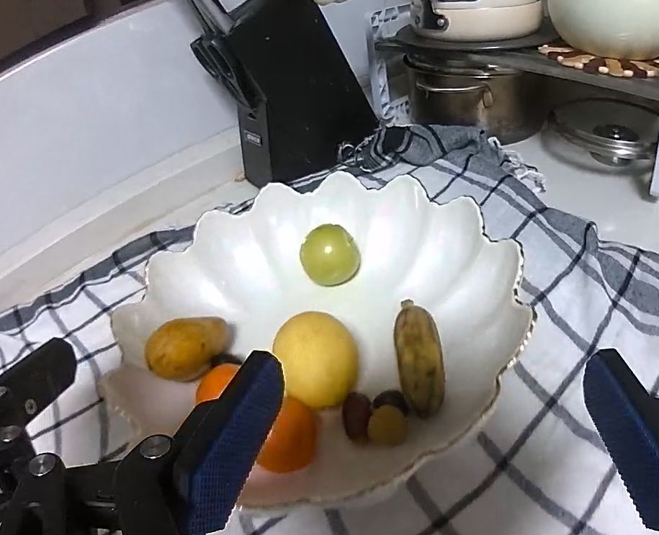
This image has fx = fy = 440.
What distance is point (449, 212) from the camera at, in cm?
Point (449, 212) sits about 32.7 centimetres away.
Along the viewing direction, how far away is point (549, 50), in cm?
Estimated at 40.1 centimetres.
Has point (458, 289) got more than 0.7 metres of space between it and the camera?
Nope
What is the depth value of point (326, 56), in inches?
The depth is 18.0 inches.
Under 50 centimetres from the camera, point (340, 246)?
Yep
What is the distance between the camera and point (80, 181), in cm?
That's 48.1 centimetres.
